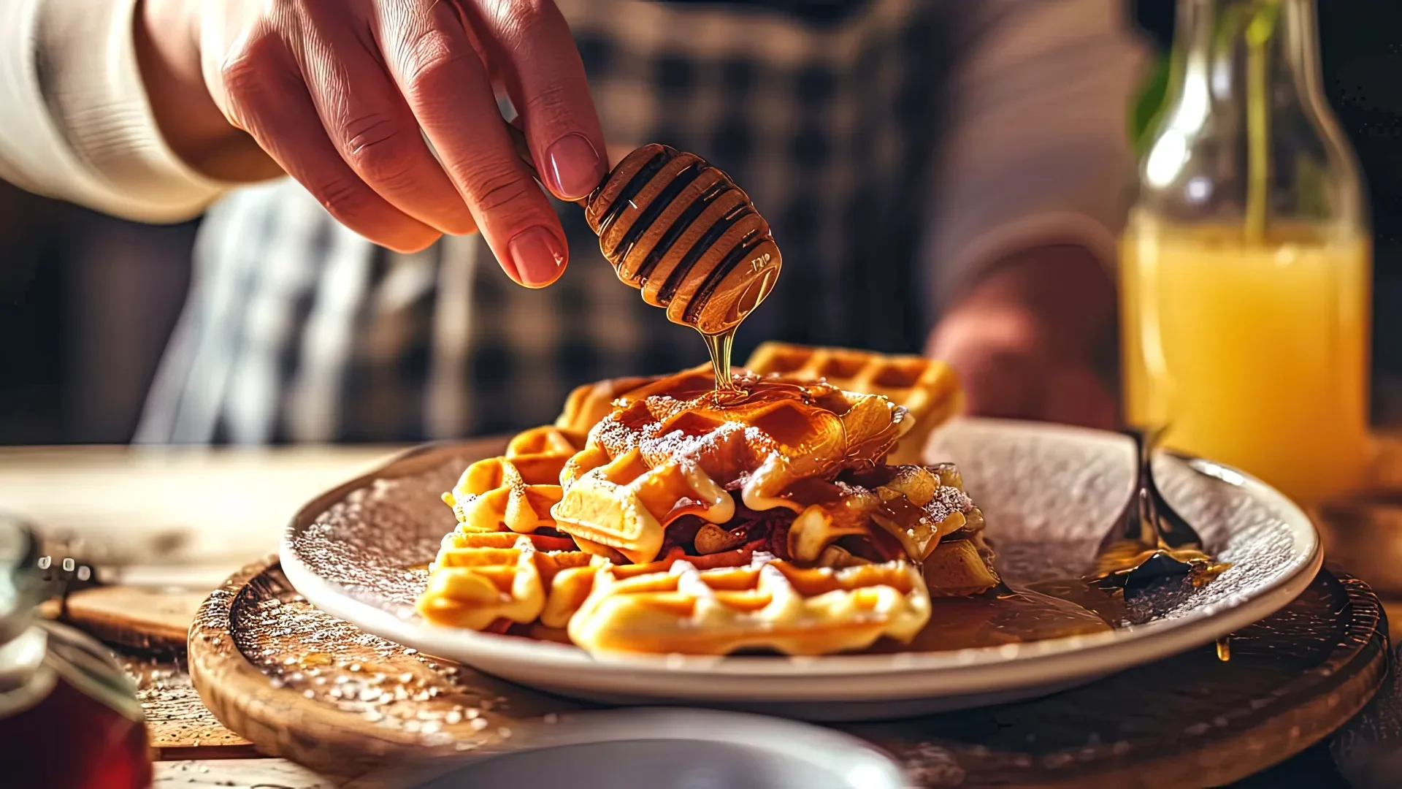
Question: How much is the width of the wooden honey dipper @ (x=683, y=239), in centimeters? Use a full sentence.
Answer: The span of the wooden honey dipper @ (x=683, y=239) from edge to edge is 3.7 cm.

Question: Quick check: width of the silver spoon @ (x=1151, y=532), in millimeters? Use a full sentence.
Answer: The breadth of the silver spoon @ (x=1151, y=532) is about 27 mm.

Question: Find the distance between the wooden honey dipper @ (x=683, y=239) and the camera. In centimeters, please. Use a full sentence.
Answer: The wooden honey dipper @ (x=683, y=239) appears at a camera distance of 50.0 cm.

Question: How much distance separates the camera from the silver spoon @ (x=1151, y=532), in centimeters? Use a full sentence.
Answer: In this image, the depth of the silver spoon @ (x=1151, y=532) is roughly 57.0 cm.

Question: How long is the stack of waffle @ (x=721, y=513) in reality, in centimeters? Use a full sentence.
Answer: Lengthwise, the stack of waffle @ (x=721, y=513) comes in at around 13.6 cm.

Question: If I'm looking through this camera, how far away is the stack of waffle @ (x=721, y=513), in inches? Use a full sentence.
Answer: The estimated depth of the stack of waffle @ (x=721, y=513) from the camera is 19.2 in.

